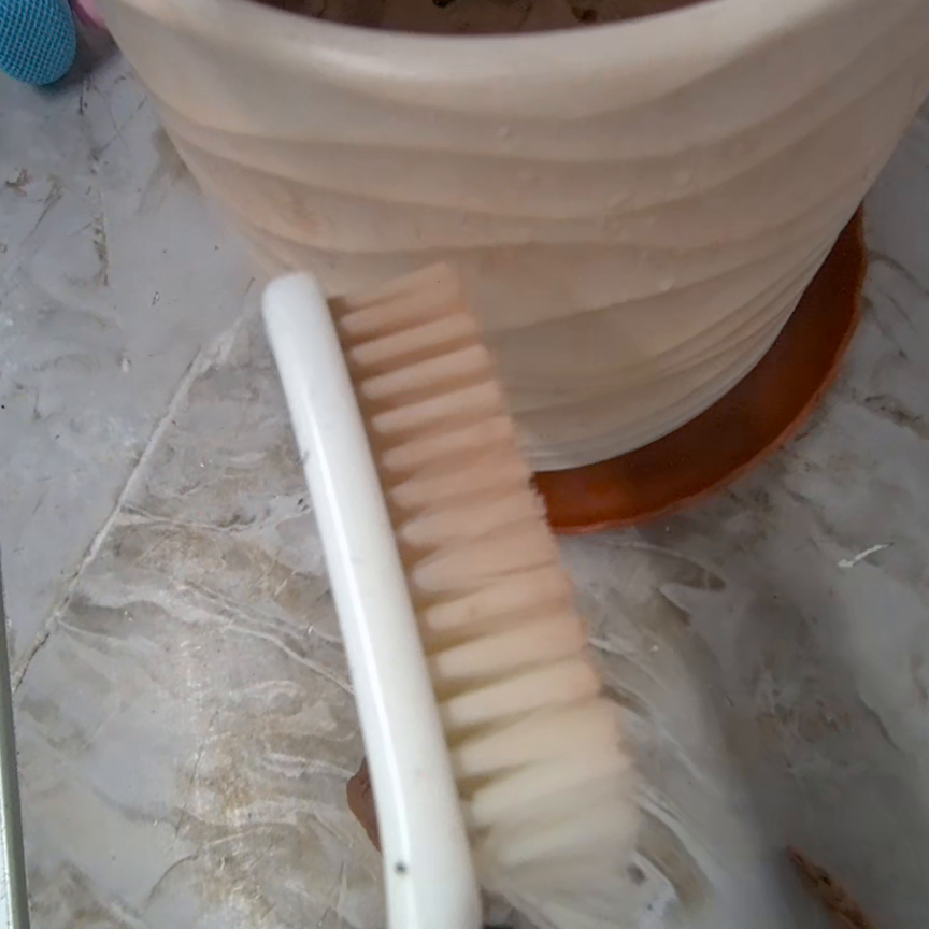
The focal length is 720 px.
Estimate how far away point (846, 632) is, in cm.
23.9
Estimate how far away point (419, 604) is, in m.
0.09
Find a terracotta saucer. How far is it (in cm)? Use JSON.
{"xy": [758, 408], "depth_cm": 24.7}
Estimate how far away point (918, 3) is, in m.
0.11
